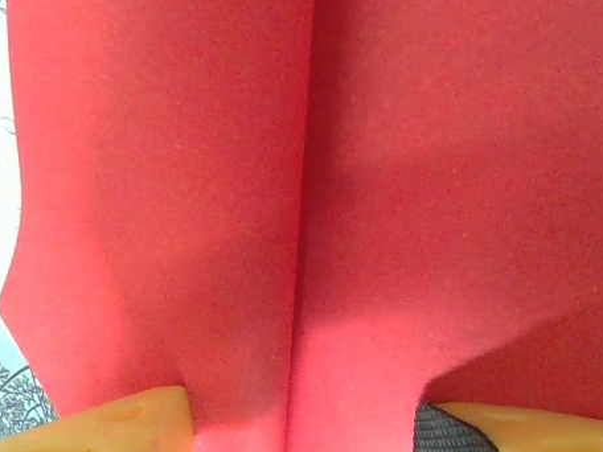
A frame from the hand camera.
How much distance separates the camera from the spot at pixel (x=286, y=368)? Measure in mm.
Approximately 87 mm.
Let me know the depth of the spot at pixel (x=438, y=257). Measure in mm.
67 mm.
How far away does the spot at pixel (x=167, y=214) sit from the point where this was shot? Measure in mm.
About 77 mm from the camera.
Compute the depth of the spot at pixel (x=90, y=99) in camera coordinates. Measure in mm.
It's 76 mm away.
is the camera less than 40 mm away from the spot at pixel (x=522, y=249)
no
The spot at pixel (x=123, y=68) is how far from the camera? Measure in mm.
About 71 mm.
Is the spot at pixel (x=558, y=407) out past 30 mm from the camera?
yes
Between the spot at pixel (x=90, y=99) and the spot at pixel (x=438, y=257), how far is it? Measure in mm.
The distance is about 54 mm.
